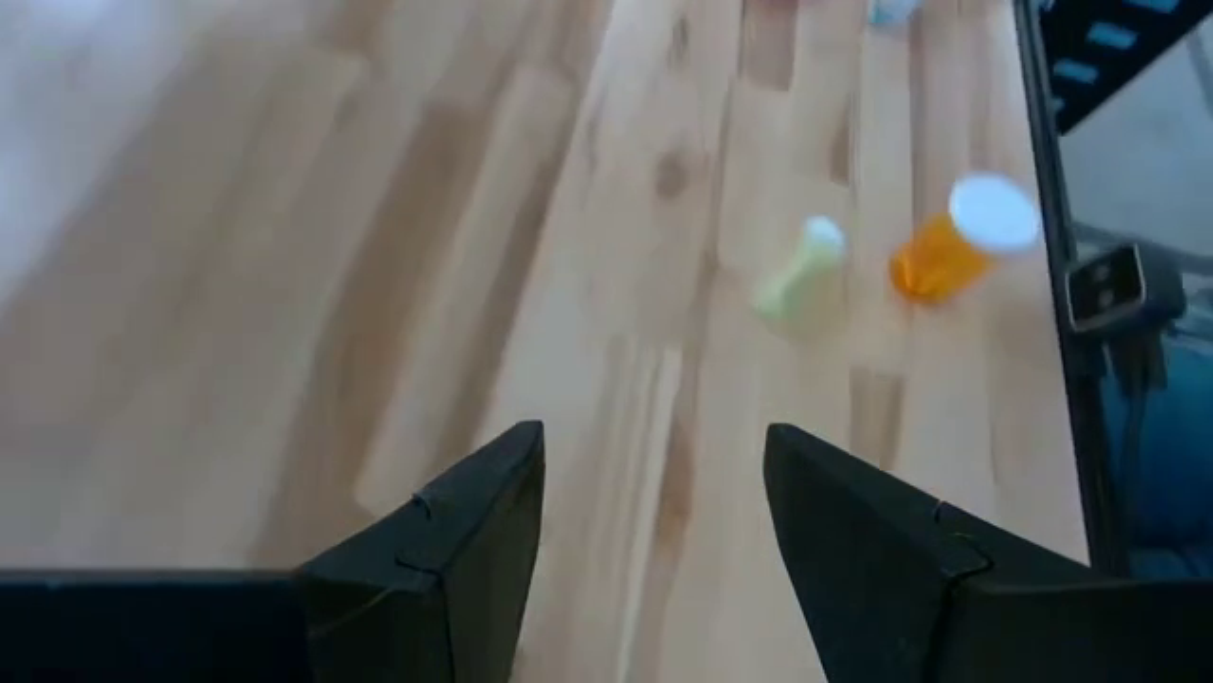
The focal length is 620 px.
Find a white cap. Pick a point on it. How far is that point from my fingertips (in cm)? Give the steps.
Where the fingertips would meet: at (667, 454), depth ~ 11.0 cm
White cap: at (992, 207), depth ~ 30.9 cm
Ahead = object depth - fingertip depth = 30.9 - 11.0 = 19.9 cm
Right of the fingertips ~ 18.3 cm
Down from the fingertips ~ -8.9 cm
Total distance = sqrt(ahead**2 + right**2 + down**2) = sqrt(19.9**2 + 18.3**2 + (-8.9)**2) = 28.5 cm
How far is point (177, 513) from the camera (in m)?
0.249
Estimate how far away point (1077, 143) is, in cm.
174.7
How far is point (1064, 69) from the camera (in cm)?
64.9
